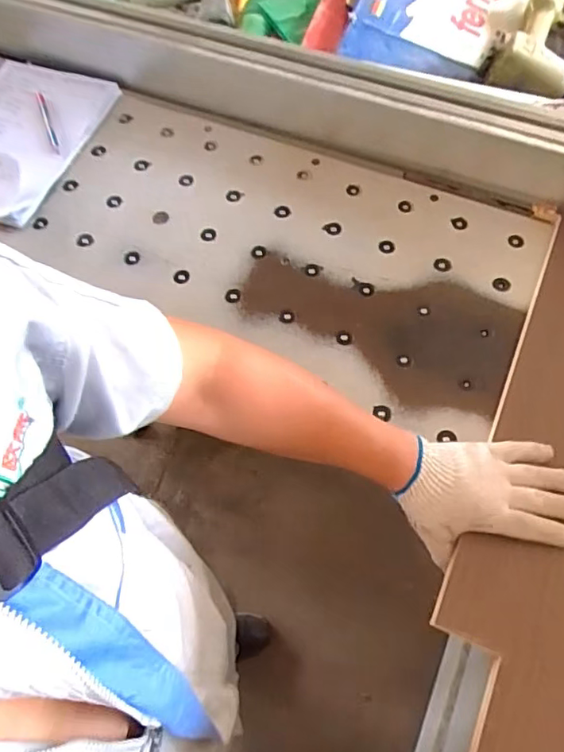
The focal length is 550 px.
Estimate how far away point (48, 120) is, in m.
0.824
